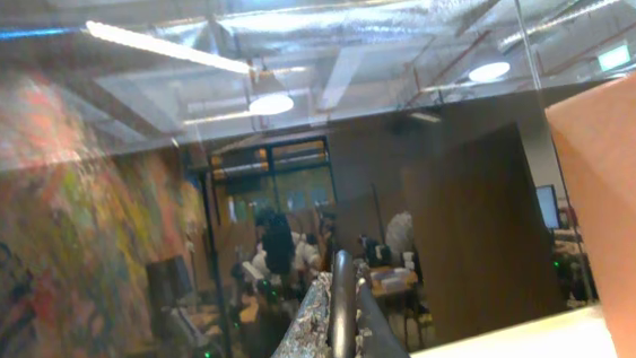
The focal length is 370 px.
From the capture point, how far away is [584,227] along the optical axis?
0.616m

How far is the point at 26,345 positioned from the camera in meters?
0.632

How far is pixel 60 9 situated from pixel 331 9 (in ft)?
1.860

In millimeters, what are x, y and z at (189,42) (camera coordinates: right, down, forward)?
(-273, -292, 787)

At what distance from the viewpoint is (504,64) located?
879 millimetres

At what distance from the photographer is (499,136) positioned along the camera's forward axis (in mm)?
774

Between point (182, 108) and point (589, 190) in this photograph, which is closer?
point (589, 190)

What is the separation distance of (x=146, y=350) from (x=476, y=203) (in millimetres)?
679

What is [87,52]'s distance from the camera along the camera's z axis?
75.2cm

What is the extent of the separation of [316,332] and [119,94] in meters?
0.806

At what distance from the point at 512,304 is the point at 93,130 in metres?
0.883

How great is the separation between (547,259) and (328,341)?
2.683 feet

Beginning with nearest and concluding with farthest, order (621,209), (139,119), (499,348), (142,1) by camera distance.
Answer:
(621,209) → (499,348) → (139,119) → (142,1)

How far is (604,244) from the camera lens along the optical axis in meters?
0.585

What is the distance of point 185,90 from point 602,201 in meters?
0.789

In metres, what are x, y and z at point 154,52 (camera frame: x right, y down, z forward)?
(-0.341, -0.265, 0.772)

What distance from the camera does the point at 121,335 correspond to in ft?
2.126

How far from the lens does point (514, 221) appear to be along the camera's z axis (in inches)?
28.98

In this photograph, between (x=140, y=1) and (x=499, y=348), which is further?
(x=140, y=1)

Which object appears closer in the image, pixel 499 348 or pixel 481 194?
pixel 499 348

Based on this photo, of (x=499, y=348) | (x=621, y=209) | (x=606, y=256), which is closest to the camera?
(x=621, y=209)

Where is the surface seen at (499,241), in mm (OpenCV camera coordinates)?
(370, 126, 728)

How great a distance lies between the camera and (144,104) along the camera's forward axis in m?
0.742
